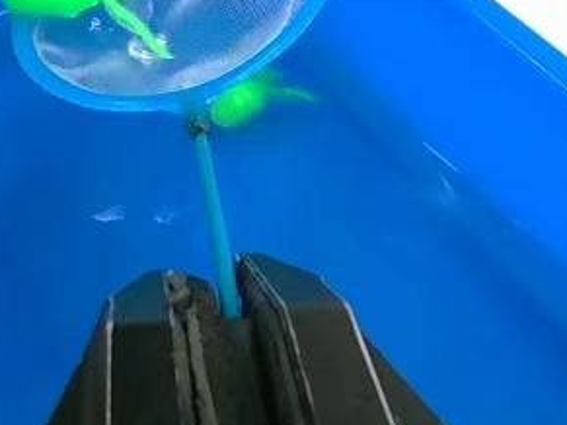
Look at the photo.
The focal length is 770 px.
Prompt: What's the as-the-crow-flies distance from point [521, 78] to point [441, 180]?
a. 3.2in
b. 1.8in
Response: b

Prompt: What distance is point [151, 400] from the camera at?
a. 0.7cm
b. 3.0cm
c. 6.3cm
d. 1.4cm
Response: c

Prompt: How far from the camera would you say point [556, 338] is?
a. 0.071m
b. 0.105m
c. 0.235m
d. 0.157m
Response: c

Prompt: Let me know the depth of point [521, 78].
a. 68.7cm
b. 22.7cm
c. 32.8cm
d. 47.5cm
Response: b

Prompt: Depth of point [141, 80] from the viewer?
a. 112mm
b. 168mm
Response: b

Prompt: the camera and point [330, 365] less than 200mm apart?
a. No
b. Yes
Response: b

